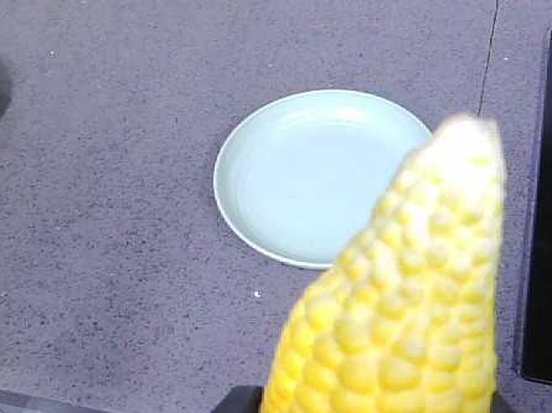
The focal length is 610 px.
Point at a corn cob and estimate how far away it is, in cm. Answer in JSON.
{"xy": [375, 408], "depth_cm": 9.2}
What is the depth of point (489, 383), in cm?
10.2
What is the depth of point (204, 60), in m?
0.649
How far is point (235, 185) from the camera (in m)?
0.534
